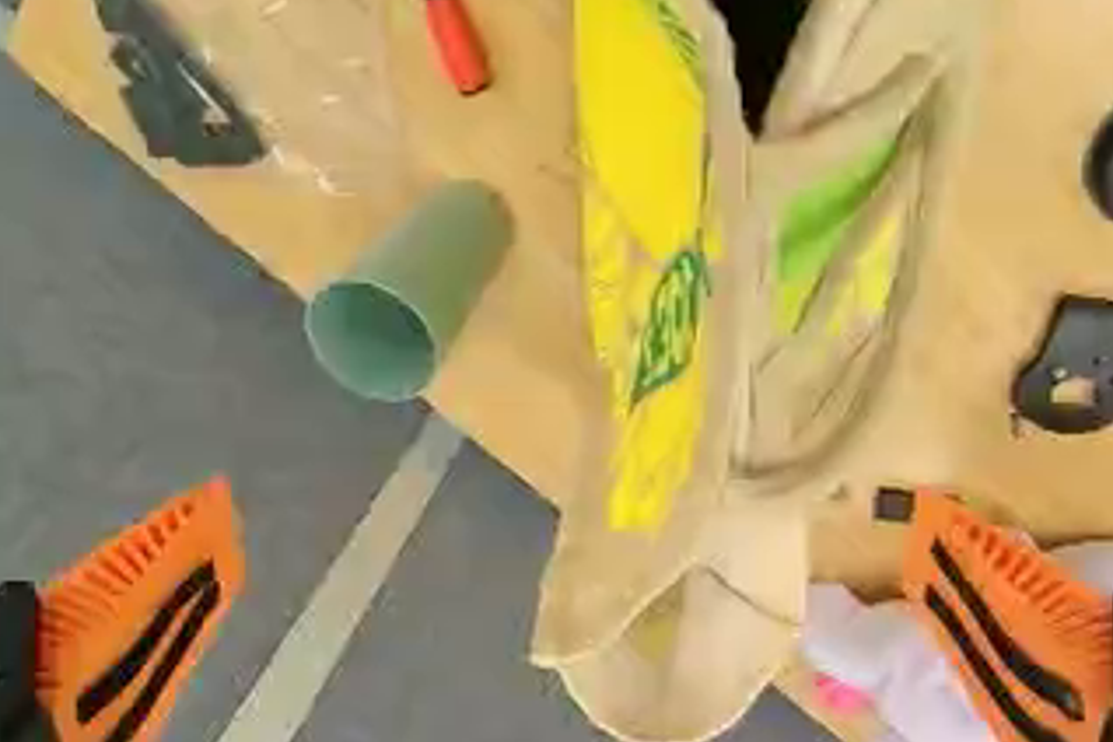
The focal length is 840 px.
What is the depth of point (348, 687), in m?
0.614
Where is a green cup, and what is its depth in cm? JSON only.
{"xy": [407, 288], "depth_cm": 49.7}
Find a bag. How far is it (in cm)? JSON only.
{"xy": [656, 232], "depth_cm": 45.4}
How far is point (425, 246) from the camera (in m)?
0.540
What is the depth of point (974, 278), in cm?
56.2
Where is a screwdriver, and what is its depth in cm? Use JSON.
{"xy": [446, 15], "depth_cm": 54.9}
